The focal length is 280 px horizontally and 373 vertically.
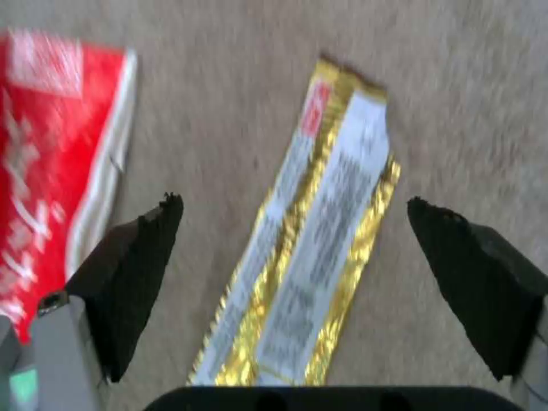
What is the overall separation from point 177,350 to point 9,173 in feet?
0.44

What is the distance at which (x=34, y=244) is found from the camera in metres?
0.17

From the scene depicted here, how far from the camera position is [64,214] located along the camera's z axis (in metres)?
0.17

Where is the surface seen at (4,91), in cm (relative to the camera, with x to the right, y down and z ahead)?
(-17.4, -5.6, 17.8)

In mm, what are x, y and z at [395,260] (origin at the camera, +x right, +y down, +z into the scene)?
(75, 25, 172)

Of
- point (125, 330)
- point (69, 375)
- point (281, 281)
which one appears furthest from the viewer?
point (281, 281)

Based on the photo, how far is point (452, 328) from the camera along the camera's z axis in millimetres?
166

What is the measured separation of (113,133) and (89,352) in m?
0.14

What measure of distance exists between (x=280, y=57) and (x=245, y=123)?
0.04m

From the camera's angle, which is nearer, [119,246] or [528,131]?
[119,246]

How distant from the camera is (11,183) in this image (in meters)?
0.17

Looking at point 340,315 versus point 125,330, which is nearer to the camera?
point 125,330

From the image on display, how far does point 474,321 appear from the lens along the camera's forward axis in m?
0.09

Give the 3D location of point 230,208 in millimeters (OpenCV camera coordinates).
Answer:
(-28, 1, 178)

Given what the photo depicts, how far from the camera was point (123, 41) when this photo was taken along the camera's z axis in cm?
19.6

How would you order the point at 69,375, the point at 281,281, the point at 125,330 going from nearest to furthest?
1. the point at 69,375
2. the point at 125,330
3. the point at 281,281

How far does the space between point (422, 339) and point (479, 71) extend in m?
0.14

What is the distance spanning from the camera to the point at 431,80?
18.8cm

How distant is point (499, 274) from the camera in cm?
7.9

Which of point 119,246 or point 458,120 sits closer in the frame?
point 119,246

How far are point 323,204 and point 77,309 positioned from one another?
12.5 cm

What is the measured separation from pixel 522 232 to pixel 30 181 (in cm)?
30.8

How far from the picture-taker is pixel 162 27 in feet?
0.65
